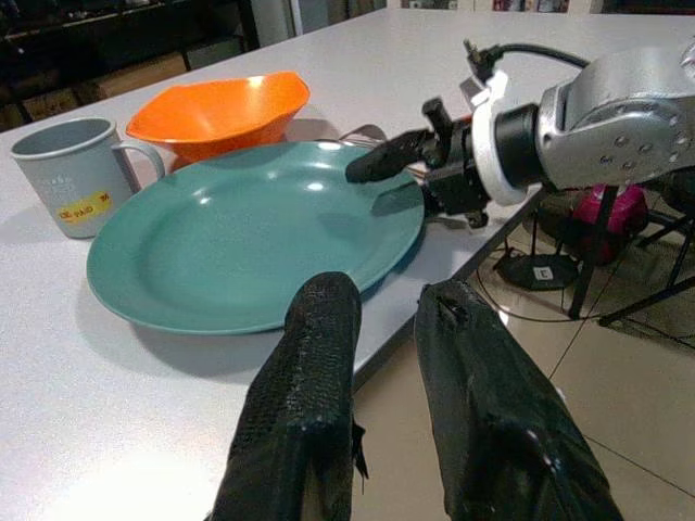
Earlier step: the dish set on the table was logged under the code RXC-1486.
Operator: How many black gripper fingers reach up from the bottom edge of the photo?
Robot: Two black gripper fingers reach up from the bottom edge.
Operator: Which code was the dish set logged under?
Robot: The dish set was logged under the code RXC-1486.
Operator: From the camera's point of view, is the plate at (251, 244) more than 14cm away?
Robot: Yep.
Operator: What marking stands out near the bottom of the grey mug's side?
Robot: A yellow label with lettering
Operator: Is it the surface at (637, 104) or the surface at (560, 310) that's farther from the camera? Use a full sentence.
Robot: Of the surface at (637, 104) and the surface at (560, 310), the one sitting further away is the surface at (560, 310).
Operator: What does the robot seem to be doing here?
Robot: It seems to be handling the dishes on the table, with one gripper at the edge of the green plate.
